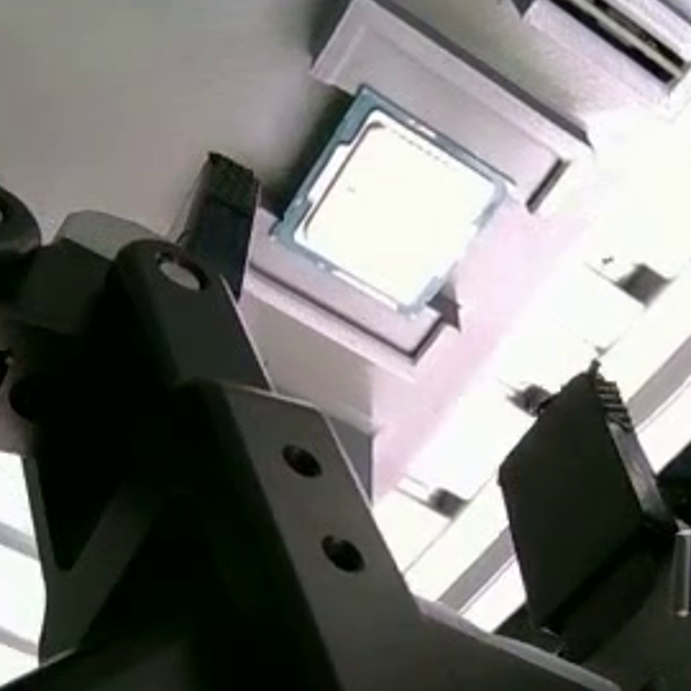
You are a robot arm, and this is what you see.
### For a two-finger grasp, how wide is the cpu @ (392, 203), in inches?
1.5

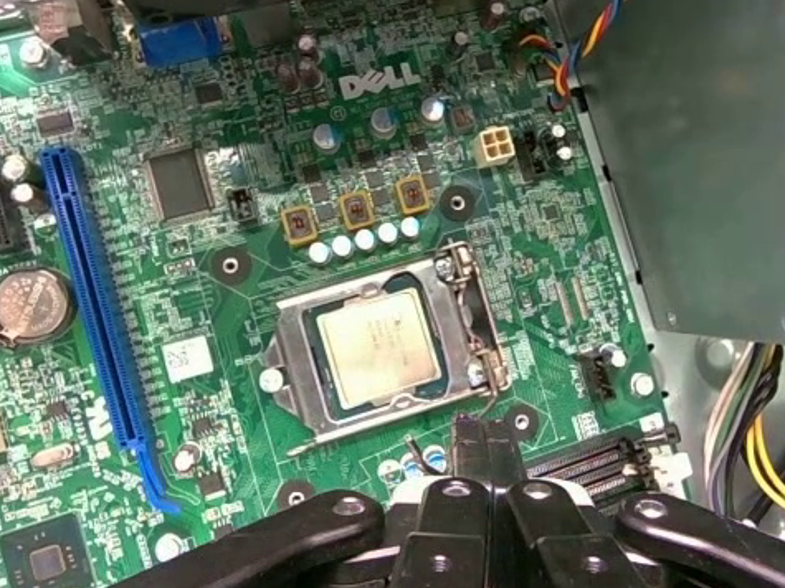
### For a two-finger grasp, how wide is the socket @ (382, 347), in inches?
1.8

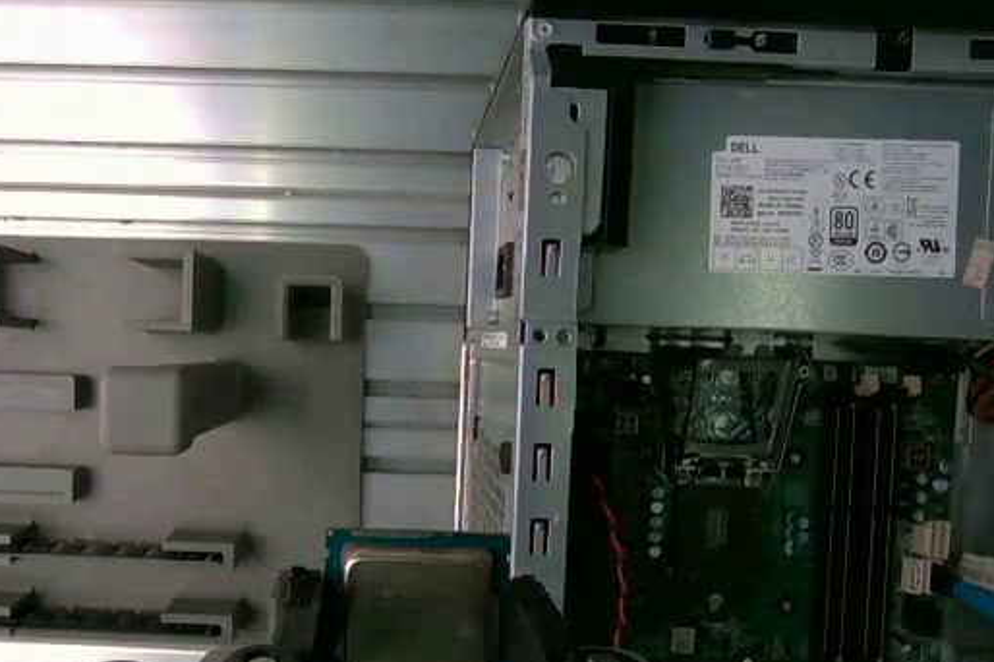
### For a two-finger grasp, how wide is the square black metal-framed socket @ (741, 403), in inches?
1.9

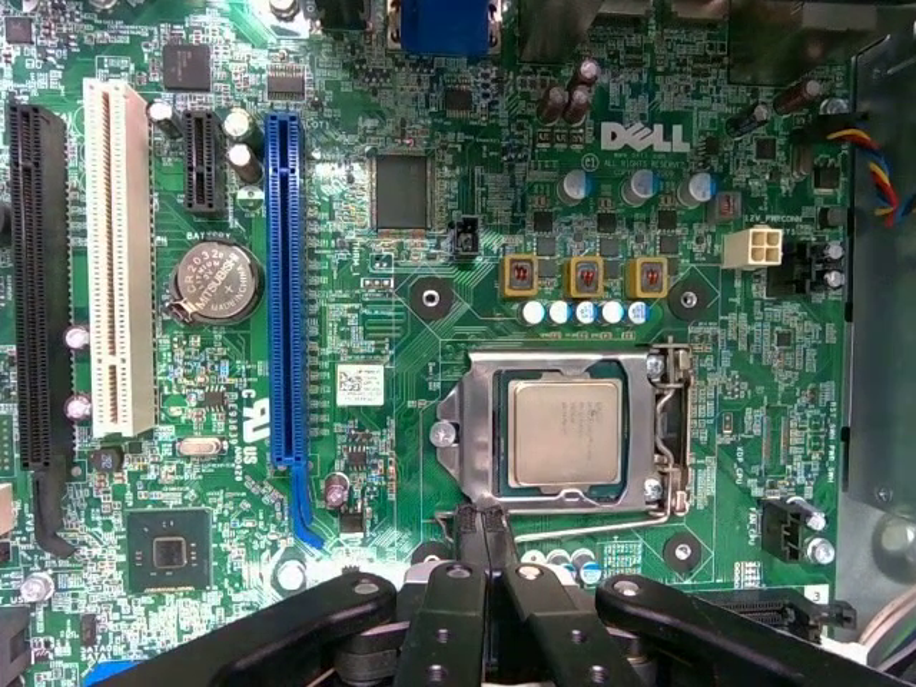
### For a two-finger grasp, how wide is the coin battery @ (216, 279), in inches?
0.9

